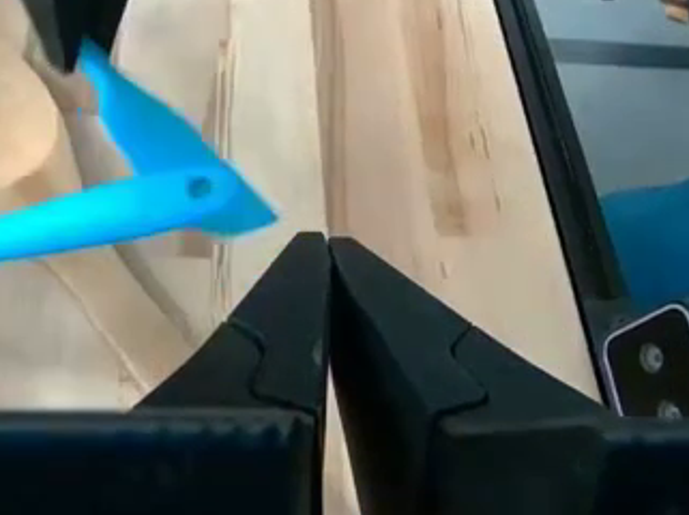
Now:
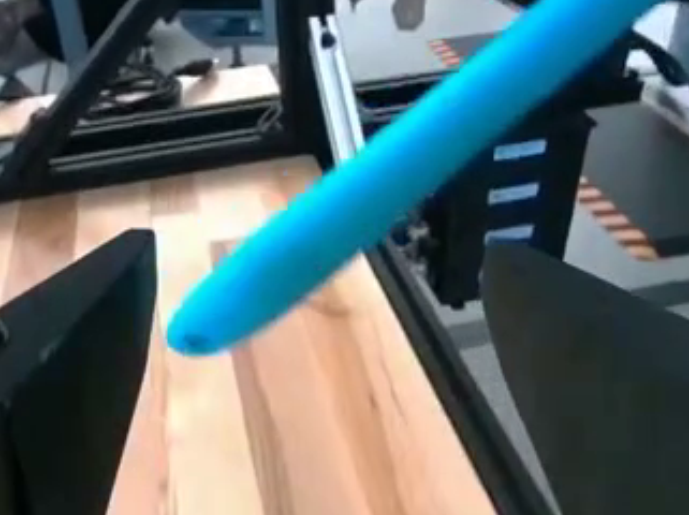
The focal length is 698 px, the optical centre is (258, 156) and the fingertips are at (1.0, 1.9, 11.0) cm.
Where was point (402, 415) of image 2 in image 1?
[463, 35]
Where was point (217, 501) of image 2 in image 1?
[274, 65]
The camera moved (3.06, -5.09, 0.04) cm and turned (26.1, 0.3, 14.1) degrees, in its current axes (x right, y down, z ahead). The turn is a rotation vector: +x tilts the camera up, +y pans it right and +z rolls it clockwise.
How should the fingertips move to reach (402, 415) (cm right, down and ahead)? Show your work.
Same point in image 1: (463, 35)
Lens distortion: small
Corrected for the turn = (463, 35) rotated by (-26.1, -0.3, -14.1) degrees = (465, 309)
Shift in y = 309 − 415 = -106 px
Pixels from centre = 309 − 156 = 153 px
Depth = (focal length × move down − pixels from centre × move ahead) / shift = (698 × (-5.09) − 153 × 0.04) / (-106) = (-3552.82 − 6.12) / (-106) = -3558.94 / (-106) = 33.6 cm
Right of the camera = (x − centre x) × depth / focal length = (402 − 258) × 33.6 / 698 = 6.9 cm
Down from the camera = (y − centre y) × depth / focal length = (415 − 156) × 33.6 / 698 = 12.5 cm
Offset = (right, down, depth) − fingertips = (6.9, 12.5, 33.6) − (1.0, 1.9, 11.0) = (5.9, 10.6, 22.6) cm
Between the fingers? no
